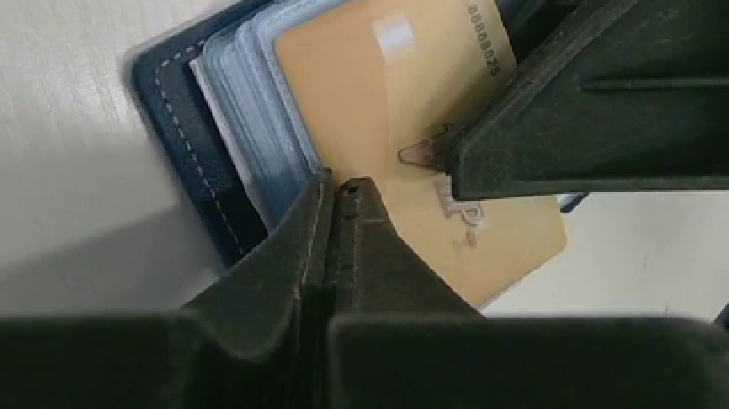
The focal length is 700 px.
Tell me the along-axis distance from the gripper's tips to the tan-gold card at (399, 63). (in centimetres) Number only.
2.5
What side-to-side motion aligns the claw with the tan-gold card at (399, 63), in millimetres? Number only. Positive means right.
11
